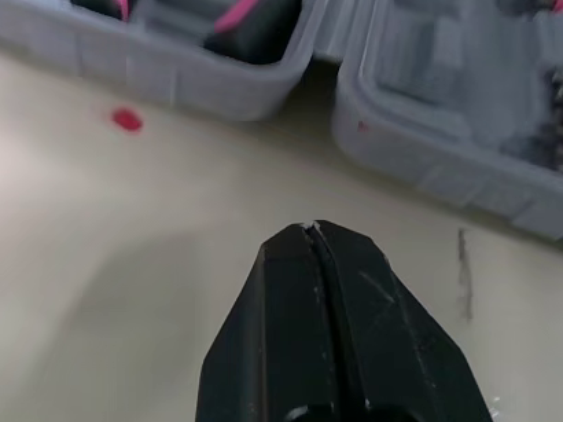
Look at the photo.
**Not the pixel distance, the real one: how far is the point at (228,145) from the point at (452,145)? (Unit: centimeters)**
5.1

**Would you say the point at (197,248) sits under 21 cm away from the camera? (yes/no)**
Yes.

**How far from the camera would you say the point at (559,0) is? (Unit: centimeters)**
17.8

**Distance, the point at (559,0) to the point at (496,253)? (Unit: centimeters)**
10.0

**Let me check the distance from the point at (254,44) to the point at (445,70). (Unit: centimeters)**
5.8

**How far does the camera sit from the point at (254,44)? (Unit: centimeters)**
12.8

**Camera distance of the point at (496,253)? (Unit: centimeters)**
13.3

